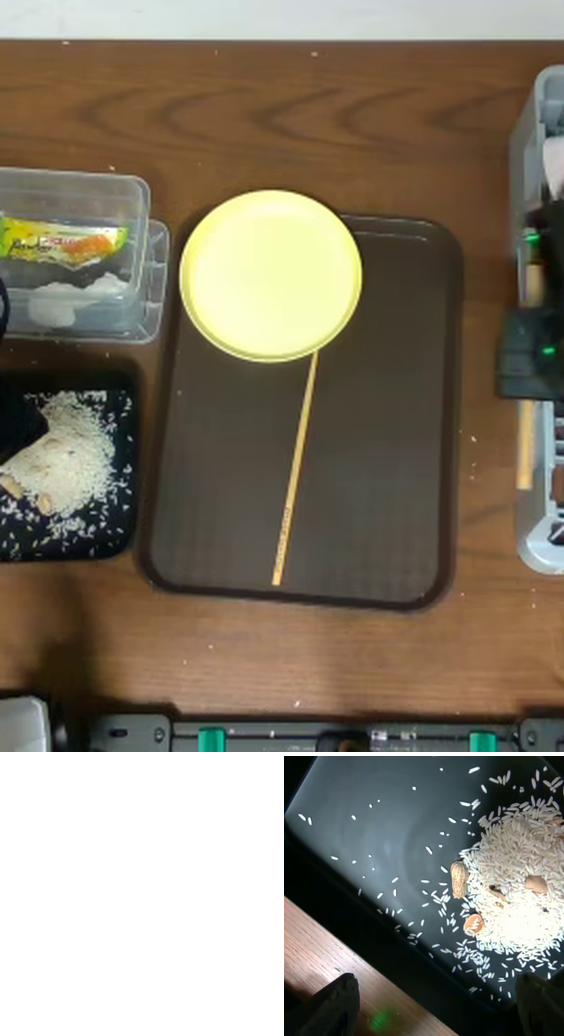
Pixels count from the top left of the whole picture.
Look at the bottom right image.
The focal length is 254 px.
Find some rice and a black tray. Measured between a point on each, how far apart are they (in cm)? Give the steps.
Rice: pixel (515, 853), depth ≈ 17.3 cm
Black tray: pixel (341, 818), depth ≈ 18.8 cm
Offset across the image ≈ 12.8 cm
Depth offset = 18.8 - 17.3 = 1.5 cm
Straight-line distance = √(offset across the image² + depth offset²) = √(12.8² + 1.5²) = 12.9 cm
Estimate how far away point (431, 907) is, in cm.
20.2
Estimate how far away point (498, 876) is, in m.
0.180
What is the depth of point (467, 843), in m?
0.181
